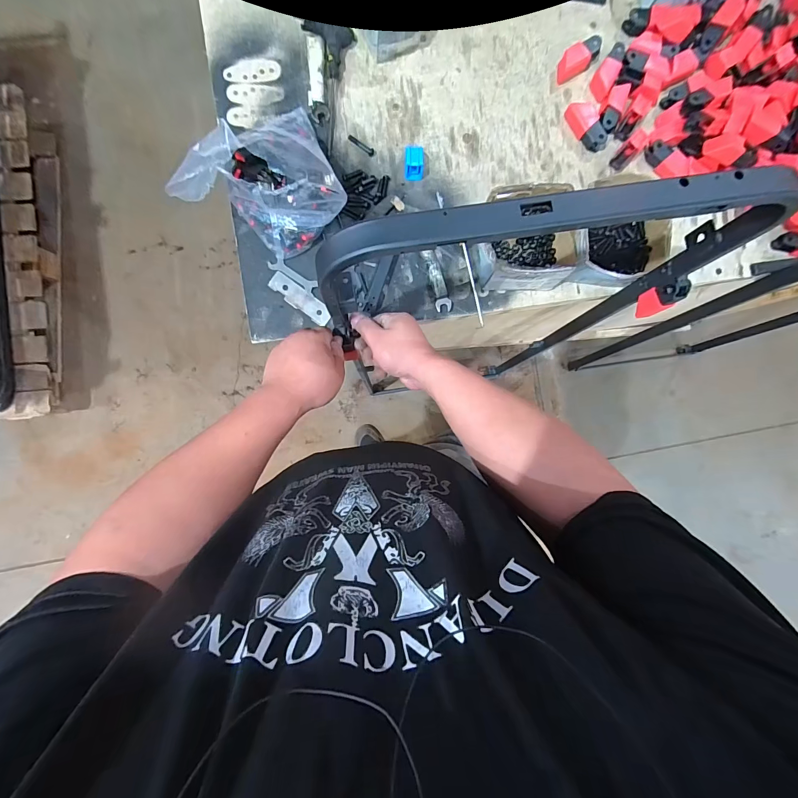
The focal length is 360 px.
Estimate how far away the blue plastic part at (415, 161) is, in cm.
61.6
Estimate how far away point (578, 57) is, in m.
0.624
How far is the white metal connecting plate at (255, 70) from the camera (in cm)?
61.6
